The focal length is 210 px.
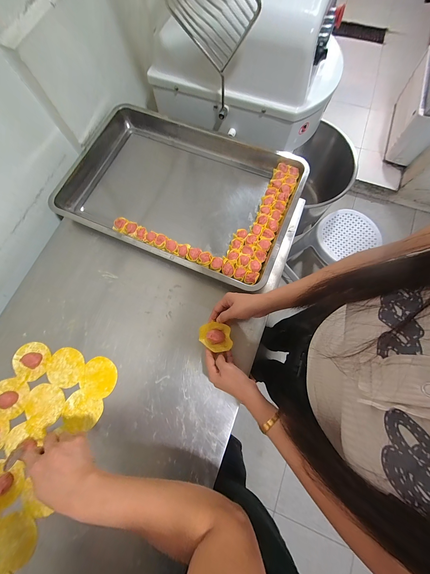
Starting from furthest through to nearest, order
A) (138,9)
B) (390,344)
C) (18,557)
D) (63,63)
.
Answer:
(138,9)
(63,63)
(18,557)
(390,344)

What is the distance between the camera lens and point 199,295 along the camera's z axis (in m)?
0.516

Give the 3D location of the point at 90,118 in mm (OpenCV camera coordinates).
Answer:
(-340, -458, 567)

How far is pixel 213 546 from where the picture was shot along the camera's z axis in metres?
0.240

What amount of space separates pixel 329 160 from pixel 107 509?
4.241ft

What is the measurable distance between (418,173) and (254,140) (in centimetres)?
117.9

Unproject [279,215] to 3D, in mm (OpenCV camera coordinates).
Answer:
(165, -181, 530)

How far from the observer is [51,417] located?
0.443m

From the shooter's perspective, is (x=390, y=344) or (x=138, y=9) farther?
(x=138, y=9)

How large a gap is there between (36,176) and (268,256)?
624mm

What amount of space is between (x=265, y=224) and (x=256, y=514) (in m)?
0.708

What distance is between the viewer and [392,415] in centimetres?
15.3

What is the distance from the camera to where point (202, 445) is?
0.427m

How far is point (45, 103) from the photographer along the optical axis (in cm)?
48.2

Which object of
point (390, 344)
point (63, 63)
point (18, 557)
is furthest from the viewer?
point (63, 63)

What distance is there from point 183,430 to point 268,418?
0.640ft

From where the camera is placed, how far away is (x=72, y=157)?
1.909ft

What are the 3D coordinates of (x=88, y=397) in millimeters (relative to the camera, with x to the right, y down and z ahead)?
(-274, 239, 452)

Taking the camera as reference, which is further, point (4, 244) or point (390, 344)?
point (4, 244)

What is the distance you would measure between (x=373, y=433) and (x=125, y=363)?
452mm

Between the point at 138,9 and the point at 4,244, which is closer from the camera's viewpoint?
the point at 4,244

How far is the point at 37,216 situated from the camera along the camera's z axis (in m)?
0.548

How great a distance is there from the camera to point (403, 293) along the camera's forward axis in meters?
0.171
